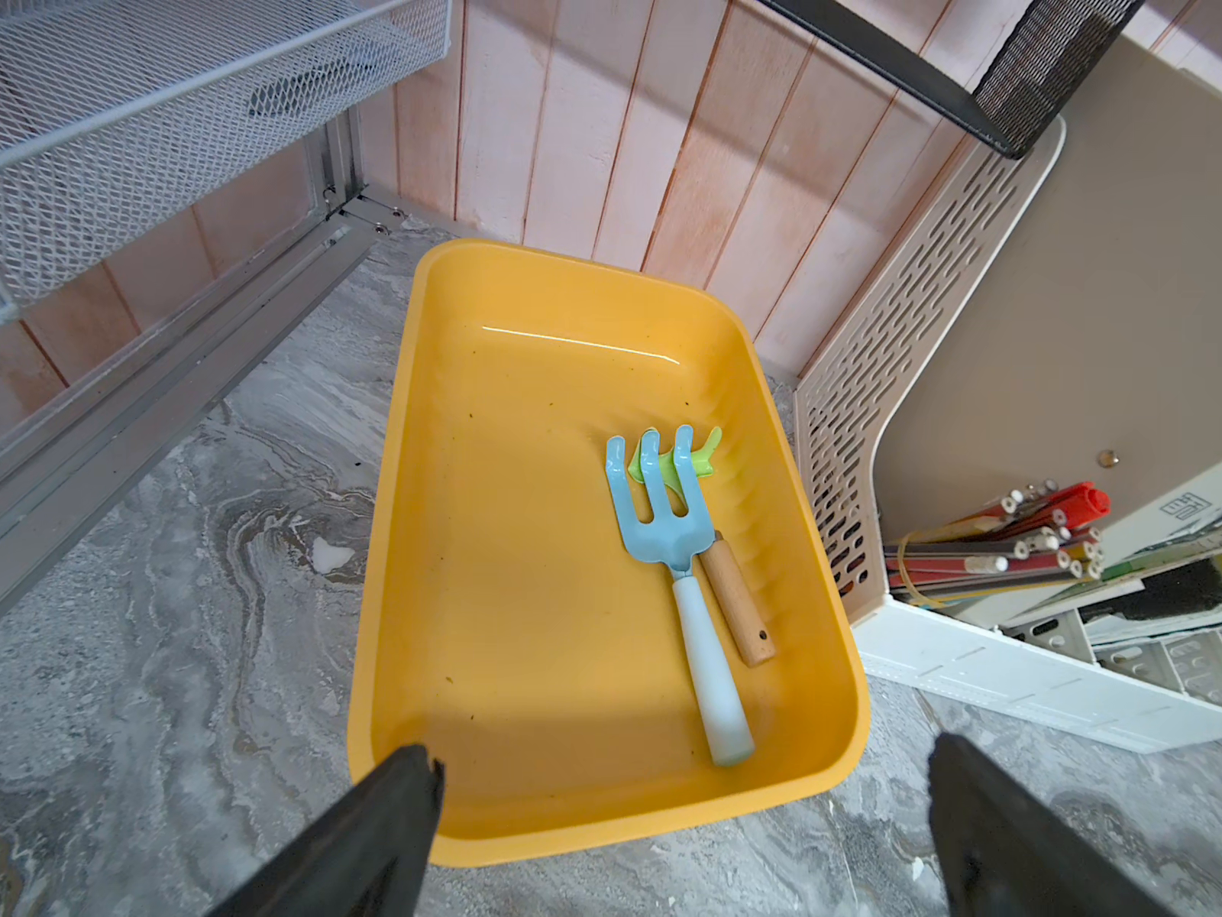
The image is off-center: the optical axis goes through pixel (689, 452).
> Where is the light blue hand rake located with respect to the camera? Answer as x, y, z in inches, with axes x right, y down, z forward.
(0.0, 1.4, 14.0)
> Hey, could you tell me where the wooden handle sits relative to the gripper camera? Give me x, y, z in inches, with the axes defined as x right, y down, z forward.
(1.5, 3.3, 13.2)
